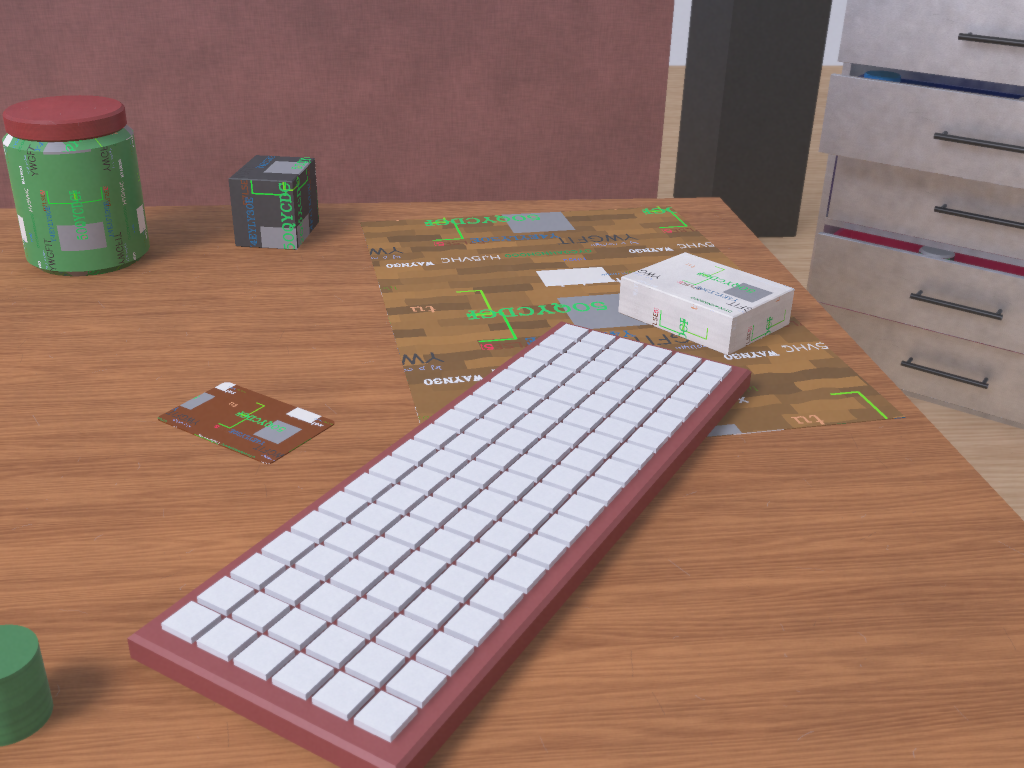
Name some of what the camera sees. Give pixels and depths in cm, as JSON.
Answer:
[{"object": "box", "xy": [706, 302], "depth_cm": 68.4}, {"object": "card", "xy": [247, 422], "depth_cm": 58.8}]

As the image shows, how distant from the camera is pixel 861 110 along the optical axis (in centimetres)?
187.2

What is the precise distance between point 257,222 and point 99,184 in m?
0.121

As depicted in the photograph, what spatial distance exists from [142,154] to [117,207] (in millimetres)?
424

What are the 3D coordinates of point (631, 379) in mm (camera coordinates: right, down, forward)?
(69, -3, 608)

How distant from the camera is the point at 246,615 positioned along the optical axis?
1.378 ft

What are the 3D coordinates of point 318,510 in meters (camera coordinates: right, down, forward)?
(-0.090, 0.059, 0.491)

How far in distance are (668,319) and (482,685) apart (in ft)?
1.182

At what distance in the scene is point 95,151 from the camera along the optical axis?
735mm

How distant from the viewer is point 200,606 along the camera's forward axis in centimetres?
42.4

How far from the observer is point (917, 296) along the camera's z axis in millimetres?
1978

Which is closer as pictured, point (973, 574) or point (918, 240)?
point (973, 574)

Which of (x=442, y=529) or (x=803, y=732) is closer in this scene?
(x=803, y=732)

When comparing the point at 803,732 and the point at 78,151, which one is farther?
the point at 78,151

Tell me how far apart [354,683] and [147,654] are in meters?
0.087

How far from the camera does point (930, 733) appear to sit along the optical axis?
39.6cm

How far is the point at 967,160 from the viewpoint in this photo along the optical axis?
1.800m

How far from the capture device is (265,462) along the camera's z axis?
0.552 m
